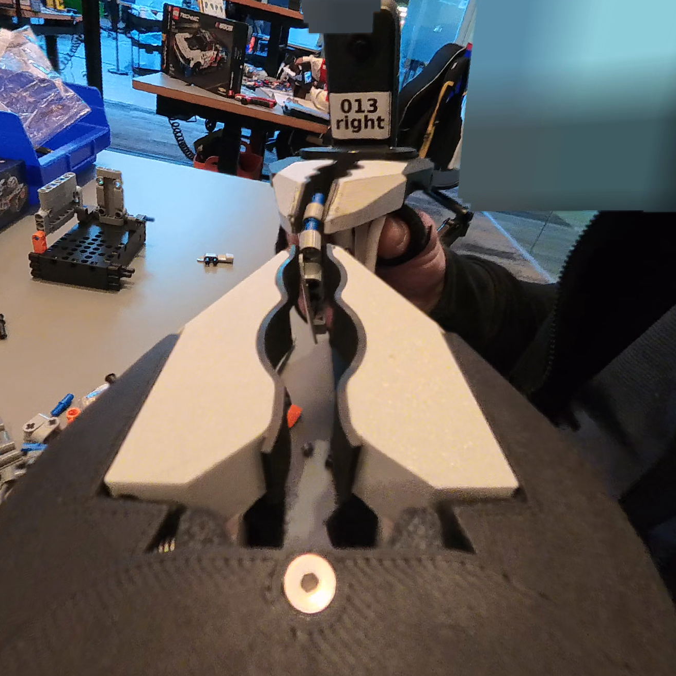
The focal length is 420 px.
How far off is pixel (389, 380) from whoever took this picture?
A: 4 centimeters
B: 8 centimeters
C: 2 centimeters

B

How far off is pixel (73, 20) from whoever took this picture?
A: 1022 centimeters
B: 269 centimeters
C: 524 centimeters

B

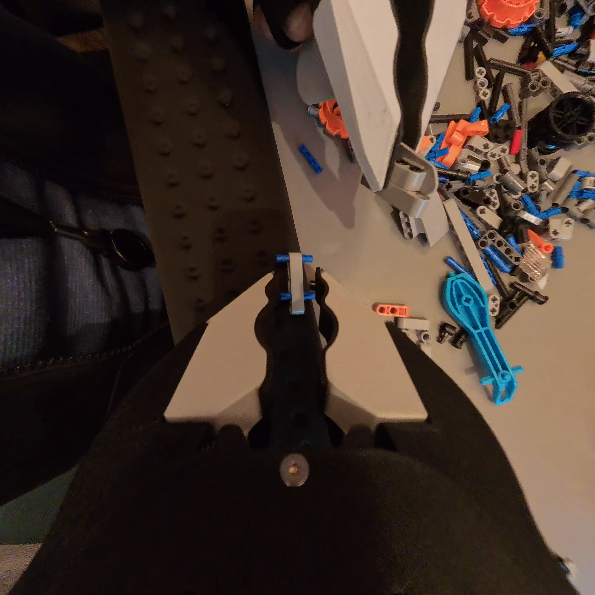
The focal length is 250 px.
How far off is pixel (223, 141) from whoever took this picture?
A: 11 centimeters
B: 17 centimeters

B

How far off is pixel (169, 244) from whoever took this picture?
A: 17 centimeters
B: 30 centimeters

A

